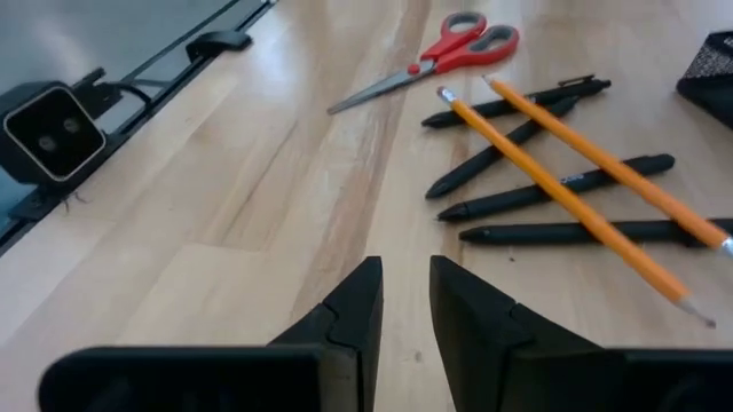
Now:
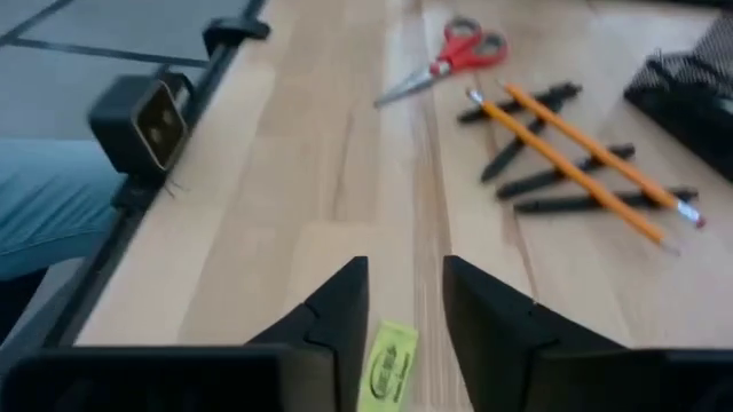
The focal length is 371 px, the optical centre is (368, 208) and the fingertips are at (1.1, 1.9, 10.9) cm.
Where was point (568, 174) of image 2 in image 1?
[552, 195]
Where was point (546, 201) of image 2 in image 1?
[508, 230]
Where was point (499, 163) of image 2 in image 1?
[458, 177]
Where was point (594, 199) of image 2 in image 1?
[586, 230]
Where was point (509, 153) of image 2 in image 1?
[476, 166]
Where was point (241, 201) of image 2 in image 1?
[133, 217]
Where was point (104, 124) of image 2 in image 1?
out of view
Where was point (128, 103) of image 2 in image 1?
[9, 108]
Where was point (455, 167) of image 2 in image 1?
[399, 182]
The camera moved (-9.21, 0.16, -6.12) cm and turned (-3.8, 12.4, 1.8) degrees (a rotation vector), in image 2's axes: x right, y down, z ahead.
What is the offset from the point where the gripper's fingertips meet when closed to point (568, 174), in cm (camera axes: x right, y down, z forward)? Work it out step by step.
Match in image 1: (552, 195)
Lens distortion: small
Without the rotation = (552, 195) rotated by (3.8, -12.4, -1.8) degrees = (460, 168)
Parallax in x = 460 - 568 = -108 px
Pixels from centre = 460 - 368 = 92 px
Depth = (focal length * move right - pixels from centre * move ahead) / parallax = (371 * (-9.21) - 92 * (-6.12)) / (-108) = (-3416.91 - (-563.04)) / (-108) = -2853.87 / (-108) = 26.4 cm
Right of the camera = (x - centre x) * depth / focal length = (568 - 368) * 26.4 / 371 = 14.2 cm
Down from the camera = (y - centre y) * depth / focal length = (174 - 208) * 26.4 / 371 = -2.4 cm
From the fingertips = (right, down, depth) - fingertips = (14.2, -2.4, 26.4) - (1.1, 1.9, 10.9) = (13.1, -4.3, 15.5) cm
Between the fingers? no
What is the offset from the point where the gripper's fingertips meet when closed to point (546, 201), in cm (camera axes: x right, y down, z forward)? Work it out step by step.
Match in image 1: (508, 230)
Lens distortion: small
Without the rotation = (508, 230) rotated by (3.8, -12.4, -1.8) degrees = (422, 202)
Parallax in x = 422 - 546 = -124 px
Pixels from centre = 422 - 368 = 54 px
Depth = (focal length * move right - pixels from centre * move ahead) / parallax = (371 * (-9.21) - 54 * (-6.12)) / (-124) = (-3416.91 - (-330.48)) / (-124) = -3086.43 / (-124) = 24.9 cm
Right of the camera = (x - centre x) * depth / focal length = (546 - 368) * 24.9 / 371 = 11.9 cm
Down from the camera = (y - centre y) * depth / focal length = (201 - 208) * 24.9 / 371 = -0.5 cm
From the fingertips = (right, down, depth) - fingertips = (11.9, -0.5, 24.9) - (1.1, 1.9, 10.9) = (10.8, -2.4, 14.0) cm
Between the fingers? no
